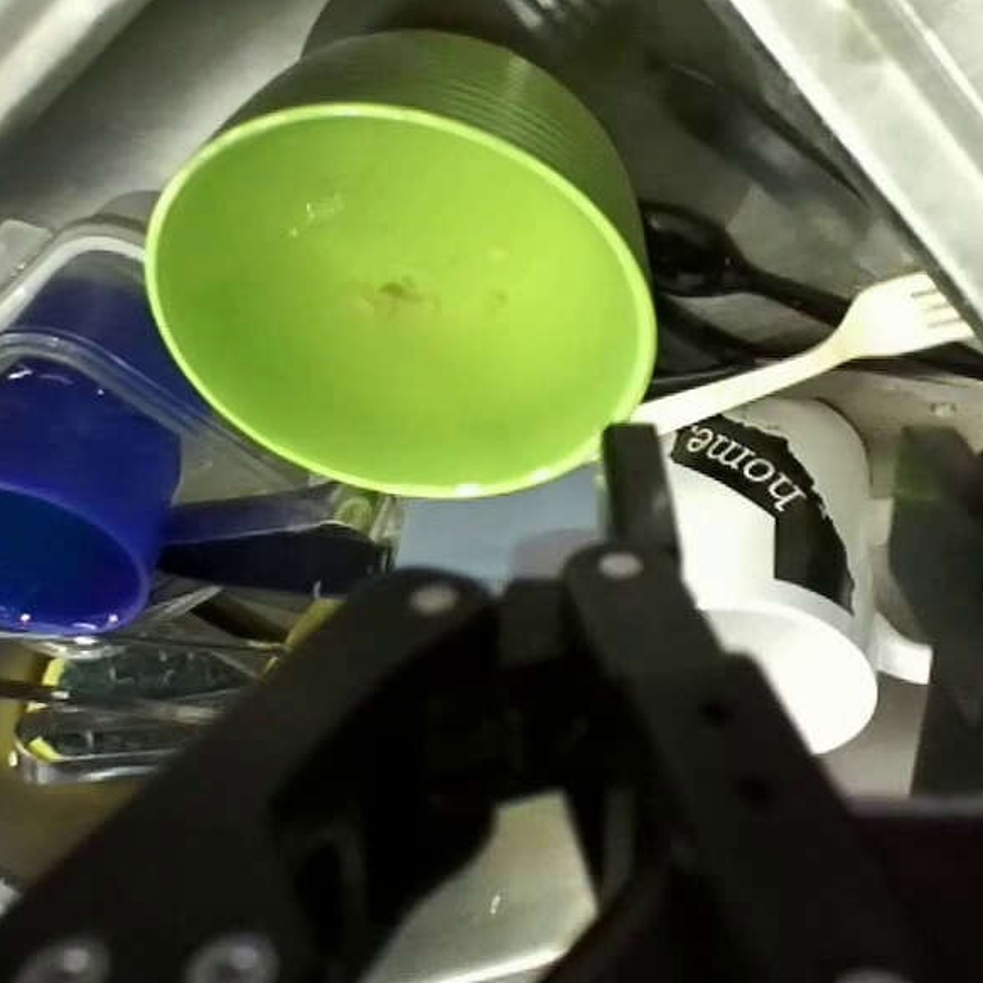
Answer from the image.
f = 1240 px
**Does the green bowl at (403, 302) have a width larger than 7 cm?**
Yep.

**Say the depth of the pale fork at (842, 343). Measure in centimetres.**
I'd estimate 42.6 cm.

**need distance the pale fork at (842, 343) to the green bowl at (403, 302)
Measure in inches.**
The distance is about 5.9 in.

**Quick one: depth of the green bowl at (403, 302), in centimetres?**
The green bowl at (403, 302) sits about 39.7 cm away.

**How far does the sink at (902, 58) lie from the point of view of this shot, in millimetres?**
Estimated at 231 mm.

